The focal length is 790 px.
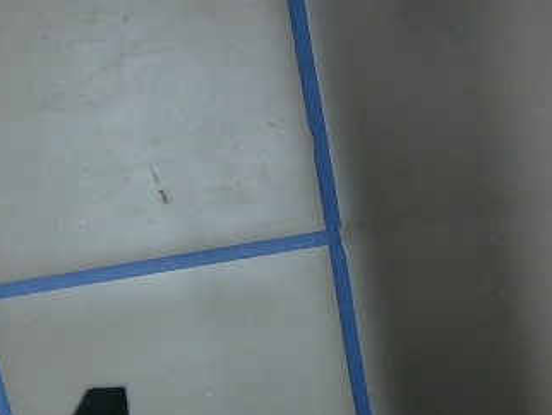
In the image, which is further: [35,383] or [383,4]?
[35,383]

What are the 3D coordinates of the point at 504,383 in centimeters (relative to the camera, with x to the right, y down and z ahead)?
(15.4, 11.8, 53.9)

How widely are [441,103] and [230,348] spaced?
8.38 inches

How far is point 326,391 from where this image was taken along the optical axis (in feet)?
1.789

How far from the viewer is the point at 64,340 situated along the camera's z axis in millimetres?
539

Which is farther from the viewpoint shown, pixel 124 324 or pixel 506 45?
pixel 124 324

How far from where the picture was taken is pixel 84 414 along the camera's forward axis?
13.9 cm

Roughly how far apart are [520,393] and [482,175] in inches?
6.15

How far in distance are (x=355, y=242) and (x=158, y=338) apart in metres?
0.147

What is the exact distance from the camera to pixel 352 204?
0.503m

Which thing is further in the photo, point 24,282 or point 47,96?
point 24,282

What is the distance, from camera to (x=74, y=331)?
537 mm

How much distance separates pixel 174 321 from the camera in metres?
0.533

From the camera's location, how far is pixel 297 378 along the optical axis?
0.543 meters

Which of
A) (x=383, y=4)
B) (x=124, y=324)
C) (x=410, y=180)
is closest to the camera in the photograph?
(x=383, y=4)

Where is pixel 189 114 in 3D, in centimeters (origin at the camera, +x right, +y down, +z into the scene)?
(-5.3, -5.8, 48.8)

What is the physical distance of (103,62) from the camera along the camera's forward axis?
47.8 centimetres

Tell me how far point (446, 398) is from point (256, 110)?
235 millimetres

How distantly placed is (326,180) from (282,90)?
0.211 ft

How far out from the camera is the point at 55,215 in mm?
511

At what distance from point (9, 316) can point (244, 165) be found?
0.617ft

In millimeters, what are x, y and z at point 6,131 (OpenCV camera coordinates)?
(-168, -48, 494)

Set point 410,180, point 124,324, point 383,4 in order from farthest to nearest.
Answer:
1. point 124,324
2. point 410,180
3. point 383,4
